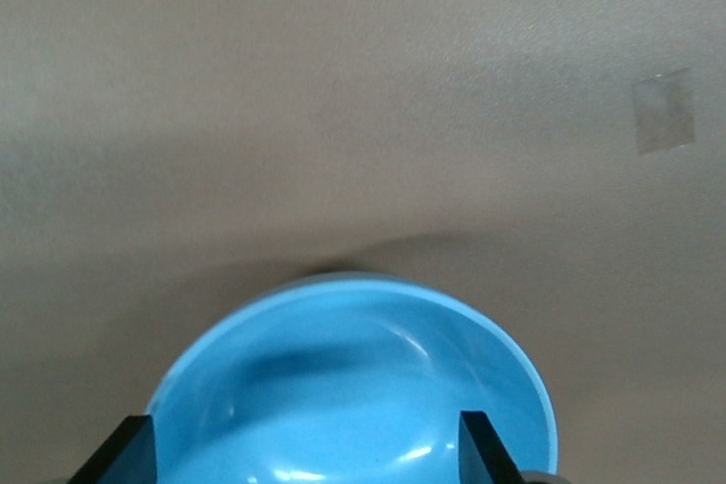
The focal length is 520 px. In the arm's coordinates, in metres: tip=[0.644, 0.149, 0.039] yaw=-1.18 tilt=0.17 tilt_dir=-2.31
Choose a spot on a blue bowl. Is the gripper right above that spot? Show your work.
Blue bowl: at (306, 419)
Where the gripper would land: (308, 370)
Error right in the picture ≈ -0.001 m
Error up in the picture ≈ -0.021 m
Picture right, in the arm's axes = (cos(yaw), sin(yaw)) = (cos(-1.18), sin(-1.18)) = (0.381, -0.925)
Picture up, in the arm's axes = (-sin(yaw), cos(yaw)) = (0.925, 0.381)
Move = error right · picture right + error up · picture up = -0.001 · (0.381, -0.925) + (-0.021) · (0.925, 0.381) = (-0.020, -0.007) m
Target = tip + move = (0.644, 0.149) + (-0.020, -0.007) = (0.624, 0.142) m
Distance to move = √((-0.020)² + (-0.007)²) = 0.021 m
Lined up (within 0.02 m)? 0.021 ≥ 0.02, so no
